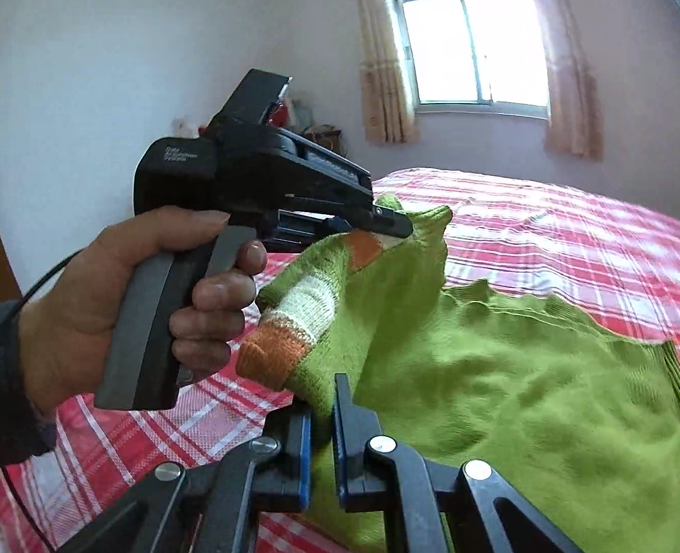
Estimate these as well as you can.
is the point at <408, 152> further away than 10 feet from cam
True or false?
False.
is the point at <321, 139> further away than 3 feet from cam
True or false?
True.
is the point at <90, 190> further away than 8.3 feet from cam
True or false?
False.
is the point at <364, 184> further away than 0.3 feet from cam
True or false?
True.
is the point at <214, 389> further away than 1 foot from cam
True or false?
False.
is the point at <93, 149> further away than 2 feet from cam
True or false?
True.
Can you estimate how far the point at <93, 149> is from the point at <214, 389>? Round it. Write numbers in words.
Six feet.
